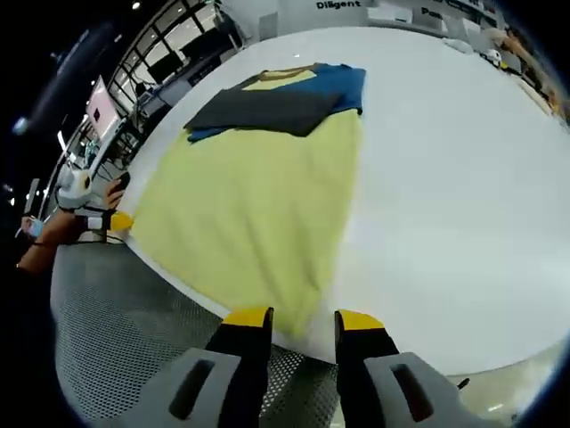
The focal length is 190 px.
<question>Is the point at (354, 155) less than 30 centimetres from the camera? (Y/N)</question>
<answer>Y</answer>
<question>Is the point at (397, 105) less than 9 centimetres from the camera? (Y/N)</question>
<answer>N</answer>
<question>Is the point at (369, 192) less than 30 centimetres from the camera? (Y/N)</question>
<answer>Y</answer>
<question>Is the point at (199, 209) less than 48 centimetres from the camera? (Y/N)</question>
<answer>Y</answer>
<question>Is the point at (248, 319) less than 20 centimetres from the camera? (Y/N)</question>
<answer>Y</answer>
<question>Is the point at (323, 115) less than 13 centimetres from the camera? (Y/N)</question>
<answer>N</answer>
